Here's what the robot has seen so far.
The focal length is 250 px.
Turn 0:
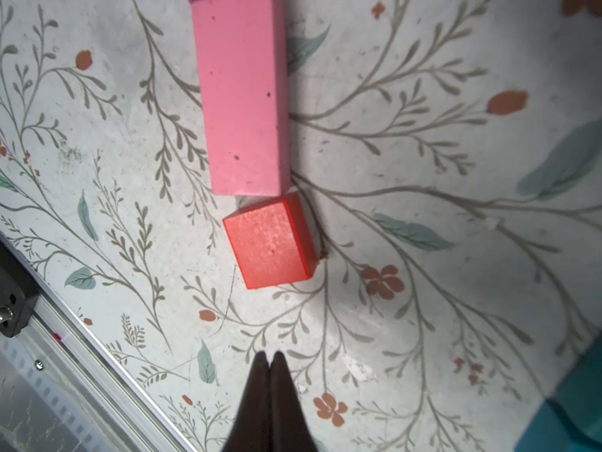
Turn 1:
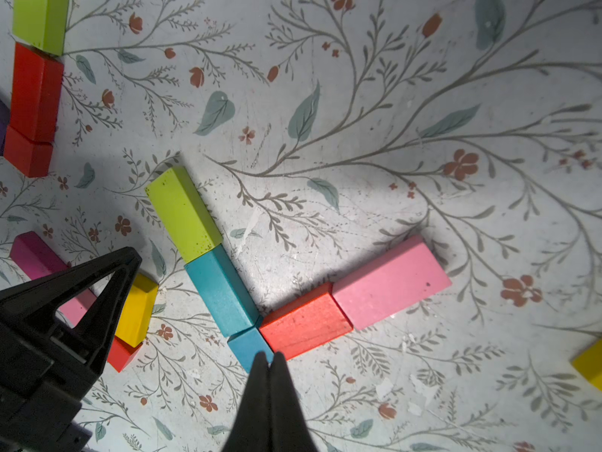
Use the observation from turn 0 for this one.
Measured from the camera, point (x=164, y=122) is 10.7 cm away.
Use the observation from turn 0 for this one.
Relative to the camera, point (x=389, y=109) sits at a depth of 8.8 cm.
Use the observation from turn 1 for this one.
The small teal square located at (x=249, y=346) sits 18.6 cm from the camera.
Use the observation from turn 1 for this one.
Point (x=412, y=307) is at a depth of 17.4 cm.
